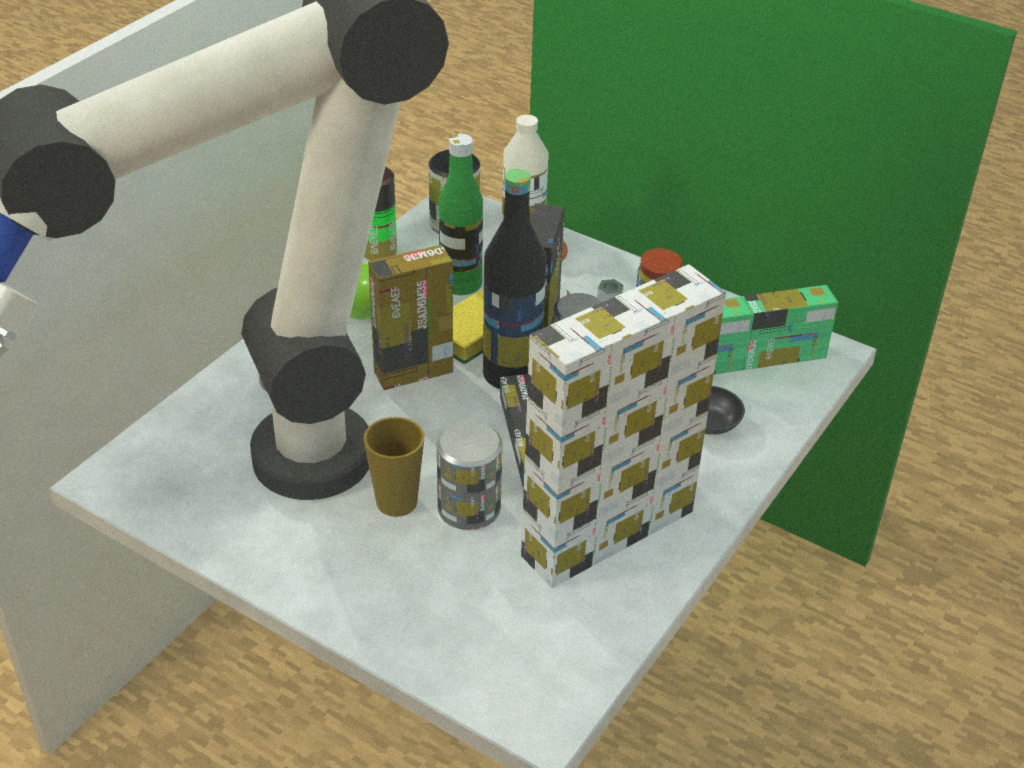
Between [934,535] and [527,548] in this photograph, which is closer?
[527,548]

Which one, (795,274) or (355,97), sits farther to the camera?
(795,274)

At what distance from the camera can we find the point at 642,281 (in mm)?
1866

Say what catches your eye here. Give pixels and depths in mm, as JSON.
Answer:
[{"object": "box", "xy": [775, 328], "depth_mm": 1832}, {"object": "bottle", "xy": [462, 218], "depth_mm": 1892}]

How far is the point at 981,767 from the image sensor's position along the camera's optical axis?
2.197 meters

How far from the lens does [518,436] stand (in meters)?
1.710

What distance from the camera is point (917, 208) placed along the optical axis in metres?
2.051

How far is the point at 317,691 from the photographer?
2.276 m

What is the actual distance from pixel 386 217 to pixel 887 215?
733 millimetres

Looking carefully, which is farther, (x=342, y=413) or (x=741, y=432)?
(x=741, y=432)

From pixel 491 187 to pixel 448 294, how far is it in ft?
5.461

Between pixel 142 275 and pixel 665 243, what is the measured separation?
869 millimetres

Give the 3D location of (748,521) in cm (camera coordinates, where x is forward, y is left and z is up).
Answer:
(166.4, -27.6, -16.1)

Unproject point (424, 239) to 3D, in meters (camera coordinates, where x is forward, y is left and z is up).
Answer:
(2.075, 0.128, 0.211)

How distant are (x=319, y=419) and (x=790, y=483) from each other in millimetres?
1143

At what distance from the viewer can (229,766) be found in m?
2.167

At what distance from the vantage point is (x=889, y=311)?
7.143 feet

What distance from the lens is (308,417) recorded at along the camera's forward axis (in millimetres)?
1596
